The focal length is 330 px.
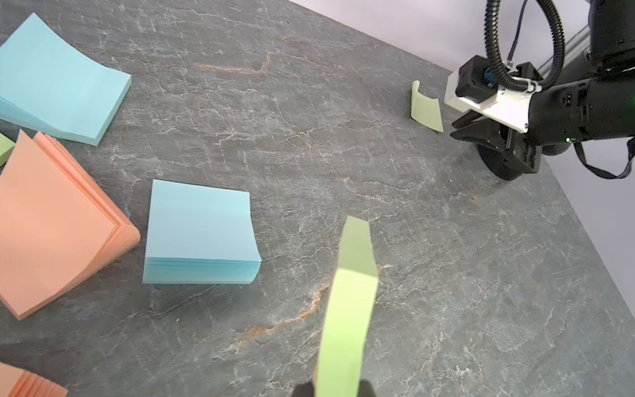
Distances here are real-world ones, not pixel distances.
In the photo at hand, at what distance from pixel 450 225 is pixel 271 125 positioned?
25.2 centimetres

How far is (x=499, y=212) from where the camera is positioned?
0.499 meters

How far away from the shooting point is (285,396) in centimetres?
23.8

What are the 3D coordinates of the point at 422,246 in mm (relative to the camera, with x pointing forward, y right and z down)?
(382, 122, 53)

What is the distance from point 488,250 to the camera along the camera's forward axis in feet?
1.439

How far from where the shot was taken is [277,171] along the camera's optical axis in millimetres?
340

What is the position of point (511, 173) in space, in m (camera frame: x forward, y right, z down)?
(0.546, 0.319, -0.037)

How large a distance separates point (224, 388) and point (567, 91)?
0.377m

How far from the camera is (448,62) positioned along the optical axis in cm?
68.6

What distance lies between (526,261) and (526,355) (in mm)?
143

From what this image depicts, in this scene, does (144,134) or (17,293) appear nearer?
(17,293)

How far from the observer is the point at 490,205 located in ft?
1.640

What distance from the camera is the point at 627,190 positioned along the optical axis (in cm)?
58.7

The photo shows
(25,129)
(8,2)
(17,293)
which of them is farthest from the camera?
(8,2)

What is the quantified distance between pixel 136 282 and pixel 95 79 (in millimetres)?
168

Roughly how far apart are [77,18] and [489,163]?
565mm

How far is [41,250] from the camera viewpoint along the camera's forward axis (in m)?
0.205

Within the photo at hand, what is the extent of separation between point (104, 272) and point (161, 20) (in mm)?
269

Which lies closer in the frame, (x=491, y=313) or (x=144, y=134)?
(x=144, y=134)

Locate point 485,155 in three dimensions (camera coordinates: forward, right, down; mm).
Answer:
(550, 277, -66)

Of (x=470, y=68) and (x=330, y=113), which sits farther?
(x=330, y=113)

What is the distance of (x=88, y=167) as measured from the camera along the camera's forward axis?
25.9 cm

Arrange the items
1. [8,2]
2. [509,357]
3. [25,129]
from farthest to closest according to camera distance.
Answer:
[509,357] > [8,2] > [25,129]
